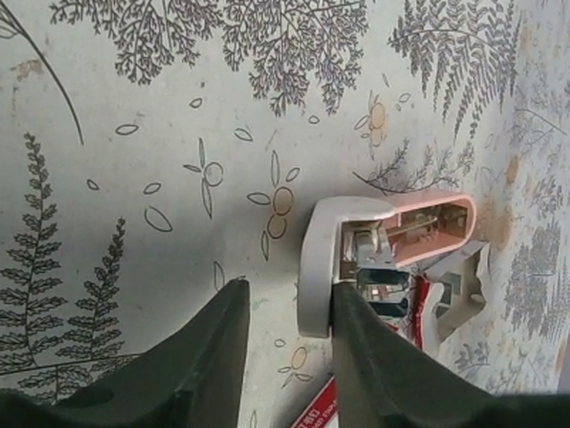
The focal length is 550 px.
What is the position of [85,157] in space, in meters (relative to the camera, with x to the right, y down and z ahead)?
(-0.042, -0.012, 0.118)

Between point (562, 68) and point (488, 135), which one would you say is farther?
point (562, 68)

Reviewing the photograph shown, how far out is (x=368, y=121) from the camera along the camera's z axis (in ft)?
0.673

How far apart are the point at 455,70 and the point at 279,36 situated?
0.426ft

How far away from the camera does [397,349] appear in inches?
3.80

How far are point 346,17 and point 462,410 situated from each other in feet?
0.478

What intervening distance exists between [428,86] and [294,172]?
0.098 metres

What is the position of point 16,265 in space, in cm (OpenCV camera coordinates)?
(-5.3, 1.0, 11.0)

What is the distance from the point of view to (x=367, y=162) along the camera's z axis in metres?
0.209

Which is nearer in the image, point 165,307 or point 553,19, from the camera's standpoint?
point 165,307

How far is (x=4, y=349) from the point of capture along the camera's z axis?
0.110m

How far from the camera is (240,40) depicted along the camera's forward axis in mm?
148

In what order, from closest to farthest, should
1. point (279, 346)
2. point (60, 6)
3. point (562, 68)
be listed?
point (60, 6) < point (279, 346) < point (562, 68)

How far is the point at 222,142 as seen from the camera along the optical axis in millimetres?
148

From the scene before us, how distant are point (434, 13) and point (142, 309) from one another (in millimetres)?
175

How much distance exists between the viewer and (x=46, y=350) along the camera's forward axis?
117 mm

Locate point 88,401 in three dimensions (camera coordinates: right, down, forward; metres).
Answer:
(-0.026, 0.025, 0.073)

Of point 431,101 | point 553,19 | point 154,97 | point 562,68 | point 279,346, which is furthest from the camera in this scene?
point 562,68

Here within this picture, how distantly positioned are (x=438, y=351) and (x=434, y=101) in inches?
5.46

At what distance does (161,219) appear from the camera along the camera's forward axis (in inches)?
5.36

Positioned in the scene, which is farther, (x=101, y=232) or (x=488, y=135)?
(x=488, y=135)

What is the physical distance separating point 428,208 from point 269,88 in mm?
81

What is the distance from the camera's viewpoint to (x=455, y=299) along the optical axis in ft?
0.945
